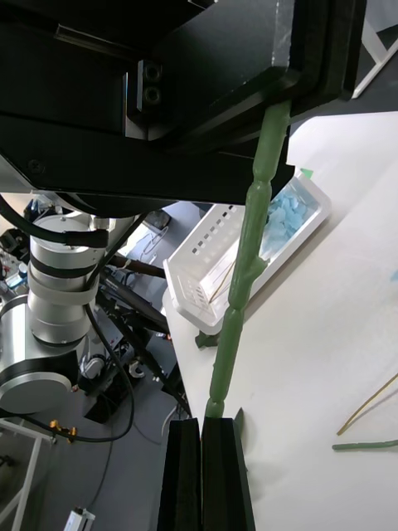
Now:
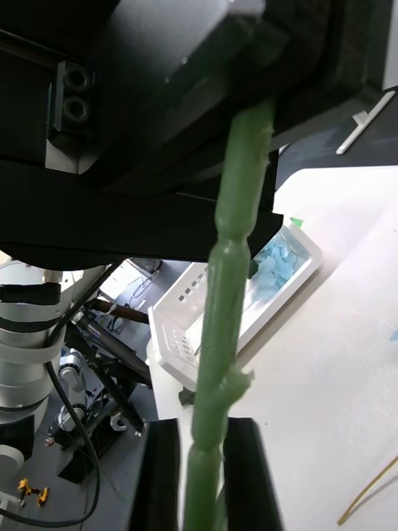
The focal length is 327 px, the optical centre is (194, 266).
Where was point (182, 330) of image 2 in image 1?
[196, 281]
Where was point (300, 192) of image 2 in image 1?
[311, 141]
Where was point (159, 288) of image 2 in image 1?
[169, 243]
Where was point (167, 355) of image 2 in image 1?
[183, 303]
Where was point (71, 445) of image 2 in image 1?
[94, 391]
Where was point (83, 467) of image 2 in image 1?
[106, 409]
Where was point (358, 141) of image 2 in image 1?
[375, 82]
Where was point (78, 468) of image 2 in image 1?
[102, 410]
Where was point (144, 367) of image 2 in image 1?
[160, 316]
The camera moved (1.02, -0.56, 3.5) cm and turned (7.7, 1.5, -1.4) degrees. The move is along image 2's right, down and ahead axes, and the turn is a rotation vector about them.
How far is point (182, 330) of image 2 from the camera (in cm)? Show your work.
Match in image 1: (196, 281)
Lens distortion: small
With the camera's turn undone = (196, 281) rotated by (-7.7, -1.5, 1.4) degrees = (186, 326)
Disparity in x = 186 − 182 = 4 px, too small to triangulate
Depth ≈ 84.0 cm
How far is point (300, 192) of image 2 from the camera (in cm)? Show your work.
Match in image 1: (311, 141)
Lens distortion: small
With the camera's turn undone = (311, 141) rotated by (-7.7, -1.5, 1.4) degrees = (299, 193)
Disparity in x = 299 − 300 = -1 px, too small to triangulate
Depth ≈ 88.4 cm
